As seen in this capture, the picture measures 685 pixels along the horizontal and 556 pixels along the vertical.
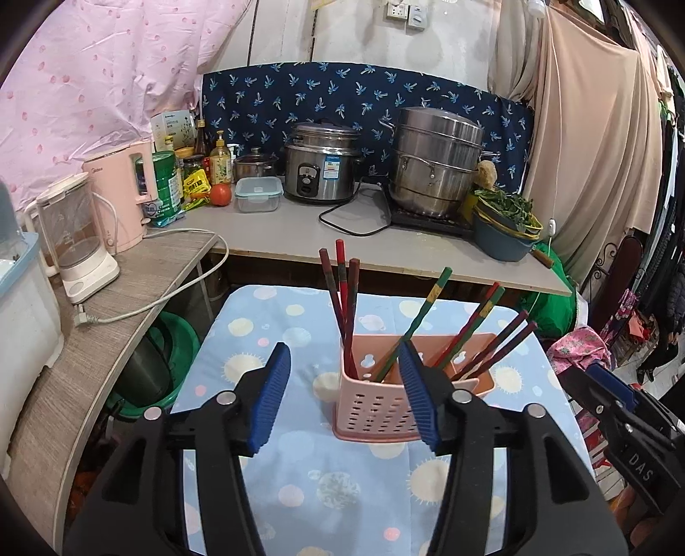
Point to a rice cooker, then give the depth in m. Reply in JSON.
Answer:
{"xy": [321, 167], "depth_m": 0.749}

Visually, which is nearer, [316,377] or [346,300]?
[346,300]

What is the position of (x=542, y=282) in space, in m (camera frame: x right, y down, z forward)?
(0.607, 0.014, 0.637)

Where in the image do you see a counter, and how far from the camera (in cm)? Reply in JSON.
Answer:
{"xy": [300, 227], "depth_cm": 69.6}

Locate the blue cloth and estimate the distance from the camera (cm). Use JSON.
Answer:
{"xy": [343, 492], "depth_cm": 23.4}

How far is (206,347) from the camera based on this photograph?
15.45 inches

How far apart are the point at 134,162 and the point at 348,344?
0.62 m

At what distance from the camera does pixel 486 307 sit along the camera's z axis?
0.25m

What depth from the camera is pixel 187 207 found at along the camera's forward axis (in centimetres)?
72.4

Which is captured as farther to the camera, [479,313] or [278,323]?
[278,323]

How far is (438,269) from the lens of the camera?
1.991ft

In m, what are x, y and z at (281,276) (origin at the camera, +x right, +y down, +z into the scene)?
(-0.169, -0.001, 0.707)

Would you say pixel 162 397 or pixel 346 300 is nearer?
pixel 346 300

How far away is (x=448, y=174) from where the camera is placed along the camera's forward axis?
2.167 ft

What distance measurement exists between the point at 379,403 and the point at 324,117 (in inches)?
40.00

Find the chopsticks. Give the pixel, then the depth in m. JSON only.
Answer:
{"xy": [343, 302], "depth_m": 0.248}

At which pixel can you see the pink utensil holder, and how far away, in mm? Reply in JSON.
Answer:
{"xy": [377, 411], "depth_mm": 248}

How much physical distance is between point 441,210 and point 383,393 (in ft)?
2.16

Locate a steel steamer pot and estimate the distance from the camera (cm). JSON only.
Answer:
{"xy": [437, 163], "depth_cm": 64.0}

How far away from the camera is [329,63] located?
0.76 meters

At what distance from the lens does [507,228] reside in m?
0.62

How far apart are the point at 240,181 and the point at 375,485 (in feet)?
2.87

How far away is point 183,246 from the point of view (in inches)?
20.13
